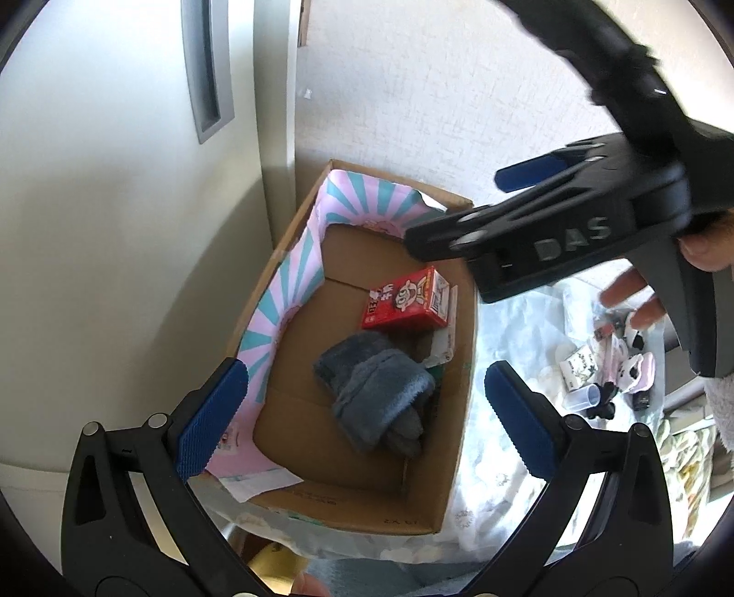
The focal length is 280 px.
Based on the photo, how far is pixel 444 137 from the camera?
26.9 cm

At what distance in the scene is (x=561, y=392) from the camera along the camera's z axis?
33.0 cm

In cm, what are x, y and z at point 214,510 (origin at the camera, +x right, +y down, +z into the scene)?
(-15.9, 22.6, 19.7)

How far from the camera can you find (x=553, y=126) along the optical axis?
0.207 meters

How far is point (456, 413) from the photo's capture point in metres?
0.201

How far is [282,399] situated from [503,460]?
0.889 ft

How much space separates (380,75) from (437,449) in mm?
361

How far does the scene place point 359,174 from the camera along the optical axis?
307mm

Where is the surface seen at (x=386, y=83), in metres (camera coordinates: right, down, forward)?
(0.021, -0.222, 0.236)

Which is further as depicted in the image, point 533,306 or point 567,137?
point 533,306

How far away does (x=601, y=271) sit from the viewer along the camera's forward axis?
32.9 cm

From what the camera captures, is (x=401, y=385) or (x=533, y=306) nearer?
(x=401, y=385)

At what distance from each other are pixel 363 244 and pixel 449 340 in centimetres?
18.6

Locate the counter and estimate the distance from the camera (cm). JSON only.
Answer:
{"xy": [500, 464], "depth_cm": 26.7}

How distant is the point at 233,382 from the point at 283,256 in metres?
0.158

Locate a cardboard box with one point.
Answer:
[459, 459]

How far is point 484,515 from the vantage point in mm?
226

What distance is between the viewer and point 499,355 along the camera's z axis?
1.133 ft
